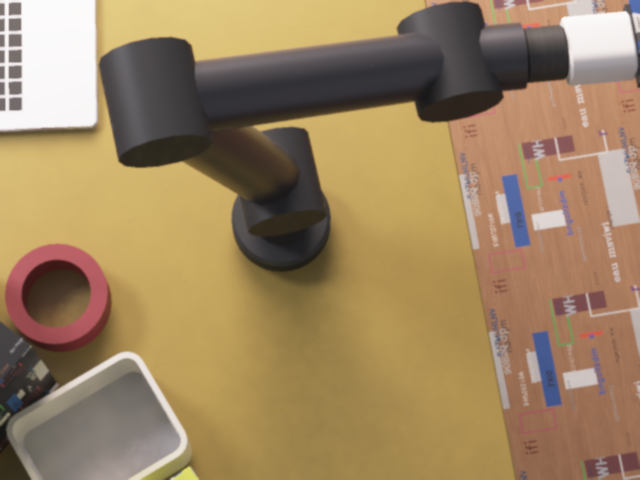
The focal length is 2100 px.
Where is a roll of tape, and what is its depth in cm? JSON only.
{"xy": [46, 264], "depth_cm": 230.2}
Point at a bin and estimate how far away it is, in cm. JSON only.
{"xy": [102, 428], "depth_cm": 229.0}
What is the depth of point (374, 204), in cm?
235.3
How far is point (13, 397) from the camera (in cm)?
216.4
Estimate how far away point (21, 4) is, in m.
2.398
